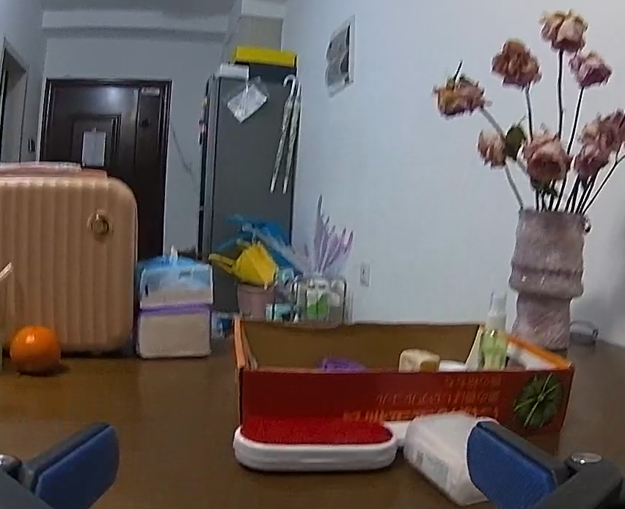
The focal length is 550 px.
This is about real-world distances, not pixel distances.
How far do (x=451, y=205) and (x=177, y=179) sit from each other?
11.891ft

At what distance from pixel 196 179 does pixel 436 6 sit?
3505mm

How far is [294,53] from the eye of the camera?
346.8cm

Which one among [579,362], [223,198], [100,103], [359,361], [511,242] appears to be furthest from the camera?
[100,103]

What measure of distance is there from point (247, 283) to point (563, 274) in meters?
2.28

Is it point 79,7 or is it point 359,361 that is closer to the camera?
point 359,361

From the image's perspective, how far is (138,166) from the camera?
4.70 metres

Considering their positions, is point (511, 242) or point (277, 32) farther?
point (277, 32)

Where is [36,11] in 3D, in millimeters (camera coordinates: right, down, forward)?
(-2259, -2058, 3815)

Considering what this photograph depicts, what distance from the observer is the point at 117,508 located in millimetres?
320

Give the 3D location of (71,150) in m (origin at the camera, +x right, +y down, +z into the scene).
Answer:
(-2.133, -0.949, 4.498)

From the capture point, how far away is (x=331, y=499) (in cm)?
35.9

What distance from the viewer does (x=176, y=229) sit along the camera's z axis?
15.865 ft

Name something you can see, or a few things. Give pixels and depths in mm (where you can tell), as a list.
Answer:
- brown table (166, 412): 507 mm
- clear white plastic case (444, 452)
- pink ribbed case (30, 261): 630 mm
- red cardboard box (400, 401): 457 mm

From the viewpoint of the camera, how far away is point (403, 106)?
1942mm

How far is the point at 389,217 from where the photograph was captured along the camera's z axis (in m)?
2.03

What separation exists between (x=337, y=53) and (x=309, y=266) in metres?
1.14

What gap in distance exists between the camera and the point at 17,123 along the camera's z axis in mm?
3761
